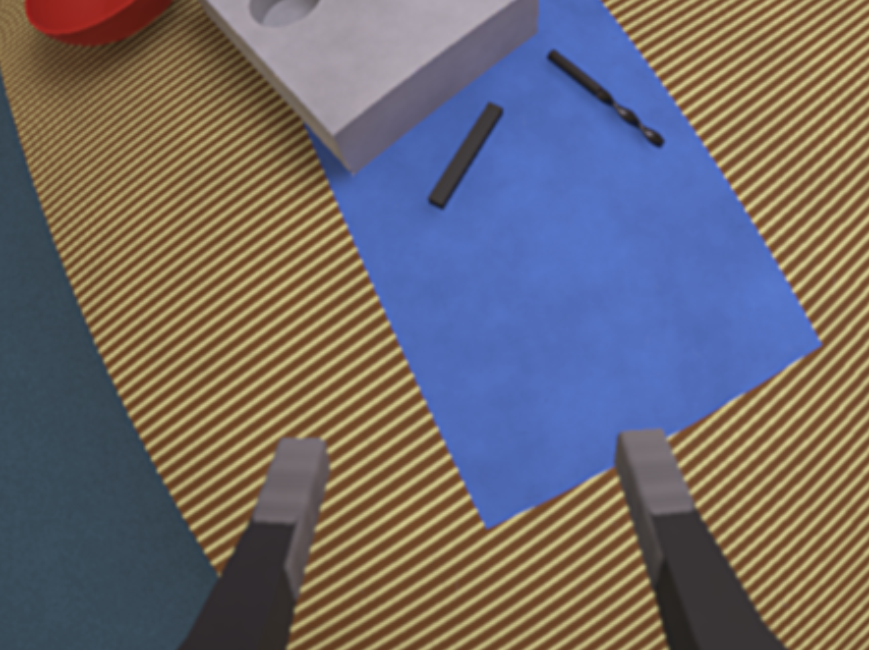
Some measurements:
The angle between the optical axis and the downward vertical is 14°.
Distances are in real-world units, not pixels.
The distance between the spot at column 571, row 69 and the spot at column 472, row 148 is 3.4 inches.
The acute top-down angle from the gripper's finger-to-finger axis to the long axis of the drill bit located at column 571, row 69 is 47°.
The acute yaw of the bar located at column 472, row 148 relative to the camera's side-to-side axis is 60°.
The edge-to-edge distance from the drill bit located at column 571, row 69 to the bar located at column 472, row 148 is 2.0 inches.
